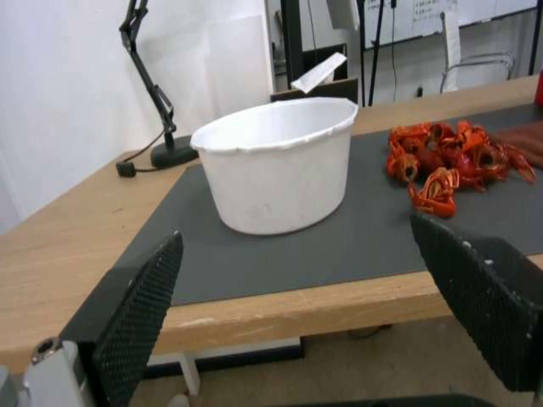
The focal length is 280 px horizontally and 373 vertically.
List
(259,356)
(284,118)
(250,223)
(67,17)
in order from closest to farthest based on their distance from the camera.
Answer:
(250,223) → (284,118) → (67,17) → (259,356)

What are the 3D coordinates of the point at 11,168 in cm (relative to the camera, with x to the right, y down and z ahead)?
(-91.4, -9.1, 95.2)

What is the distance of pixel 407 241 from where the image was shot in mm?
288

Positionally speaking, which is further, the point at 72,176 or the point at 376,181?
the point at 72,176

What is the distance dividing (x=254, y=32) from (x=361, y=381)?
3.319 feet

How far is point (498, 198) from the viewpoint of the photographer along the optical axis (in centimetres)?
33.4

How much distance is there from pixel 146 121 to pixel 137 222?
547mm

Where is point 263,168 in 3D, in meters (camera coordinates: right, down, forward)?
(-0.010, -0.030, 0.312)

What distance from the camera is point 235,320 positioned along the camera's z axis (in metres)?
0.252

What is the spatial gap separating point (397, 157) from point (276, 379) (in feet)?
2.975

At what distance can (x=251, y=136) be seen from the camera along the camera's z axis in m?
0.507

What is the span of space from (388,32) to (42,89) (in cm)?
280.1

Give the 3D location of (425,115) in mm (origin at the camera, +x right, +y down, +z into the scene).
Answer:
(384, -165, 689)

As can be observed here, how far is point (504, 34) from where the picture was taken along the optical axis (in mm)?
2737

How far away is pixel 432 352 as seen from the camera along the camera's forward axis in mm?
1139

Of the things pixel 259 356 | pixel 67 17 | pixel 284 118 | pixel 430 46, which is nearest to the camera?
pixel 284 118

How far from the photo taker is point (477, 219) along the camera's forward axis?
0.308m

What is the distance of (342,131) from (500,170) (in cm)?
21.3

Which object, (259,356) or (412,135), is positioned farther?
(259,356)

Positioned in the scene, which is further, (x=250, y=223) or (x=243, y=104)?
(x=243, y=104)

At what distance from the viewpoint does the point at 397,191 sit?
0.370 meters

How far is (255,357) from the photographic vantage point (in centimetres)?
115.6

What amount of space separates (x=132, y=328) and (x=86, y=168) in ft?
3.535
